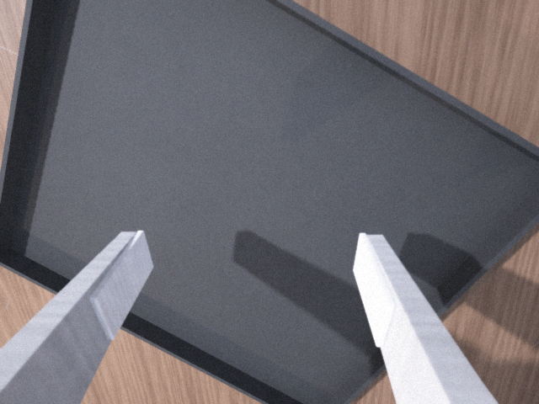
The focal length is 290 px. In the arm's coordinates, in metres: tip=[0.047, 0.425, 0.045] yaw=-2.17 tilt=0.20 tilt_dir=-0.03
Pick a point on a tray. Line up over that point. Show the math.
Tray: pixel (249, 181)
Spot straight below the gripper: (264, 219)
Error right in the image ~ -0.005 m
Error up in the image ~ 0.017 m
Image right, in the arm's axes = (cos(yaw), sin(yaw)) = (cos(-2.17), sin(-2.17)) = (-0.564, -0.826)
Image up, in the arm's axes = (-sin(yaw), cos(yaw)) = (0.826, -0.564)
Move = error right * image right + error up * image up = -0.005 * (-0.564, -0.826) + 0.017 * (0.826, -0.564) = (0.017, -0.005) m
Goal = tip + move = (0.047, 0.425) + (0.017, -0.005) = (0.064, 0.420) m
Length of the move = sqrt(0.017**2 + (-0.005)**2) = 0.018 m
Lined up already (within 0.02 m)? 0.018 < 0.02, so yes
